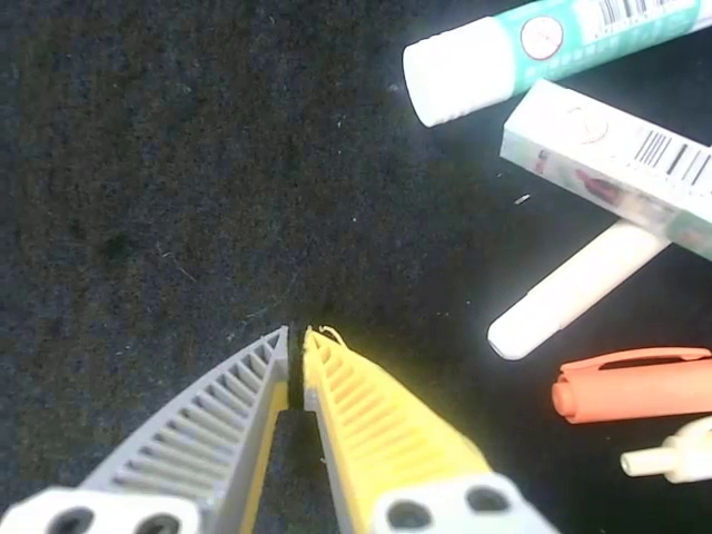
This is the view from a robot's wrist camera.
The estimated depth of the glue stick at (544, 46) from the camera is 14.1 cm.
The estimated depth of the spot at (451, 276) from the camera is 14.5 cm.
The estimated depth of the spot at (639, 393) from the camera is 13.1 cm.
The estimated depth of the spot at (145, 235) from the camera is 15.8 cm.
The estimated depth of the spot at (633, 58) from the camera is 15.1 cm.
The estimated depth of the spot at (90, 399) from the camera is 15.4 cm.
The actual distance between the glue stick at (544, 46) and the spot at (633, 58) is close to 3.2 cm.
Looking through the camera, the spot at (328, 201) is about 15.4 cm away.
